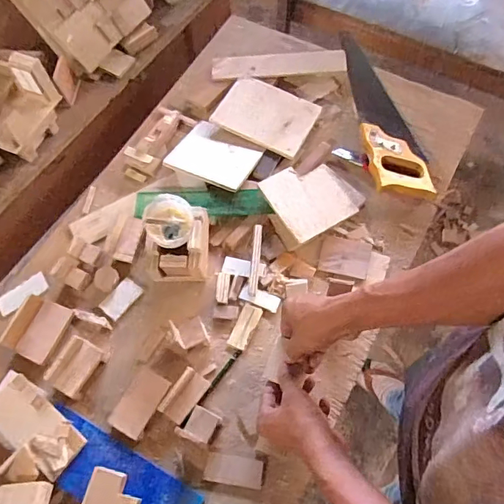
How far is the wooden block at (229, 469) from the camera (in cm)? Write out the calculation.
Edges: (204, 468), (262, 475)
Real size ≈ 7.7 cm
Apparent size = √((262 − 204)² + (475 − 468)²) = 58 px
Focal length ≈ 460 px
Distance from the camera = focal length × real size / apparent size = 460 × 7.7 / 58 = 61.1 cm
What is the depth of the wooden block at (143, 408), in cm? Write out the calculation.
Edges: (158, 374), (121, 433)
Real size ≈ 9.2 cm
Apparent size = √((158 − 121)² + (433 − 374)²) = 70 px
Distance from the camera = focal length × real size / apparent size = 460 × 9.2 / 70 = 60.5 cm
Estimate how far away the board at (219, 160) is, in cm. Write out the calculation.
Edges: (180, 140), (248, 178)
Real size ≈ 12.9 cm
Apparent size = √((248 − 180)² + (178 − 140)²) = 78 px
Distance from the camera = focal length × real size / apparent size = 460 × 12.9 / 78 = 76.1 cm
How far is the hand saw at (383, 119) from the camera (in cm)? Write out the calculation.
Edges: (341, 36), (434, 195)
Real size ≈ 31.9 cm
Apparent size = √((434 − 341)² + (195 − 36)²) = 184 px
Distance from the camera = focal length × real size / apparent size = 460 × 31.9 / 184 = 79.8 cm
